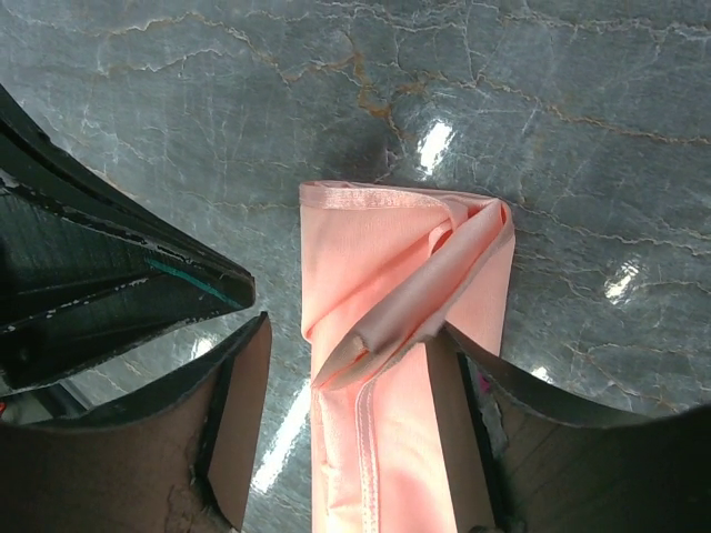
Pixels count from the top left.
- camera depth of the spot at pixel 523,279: 6.8 inches
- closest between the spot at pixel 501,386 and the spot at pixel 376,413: The spot at pixel 501,386
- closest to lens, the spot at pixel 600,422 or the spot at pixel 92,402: The spot at pixel 600,422
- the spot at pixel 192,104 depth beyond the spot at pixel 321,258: 1.4 inches
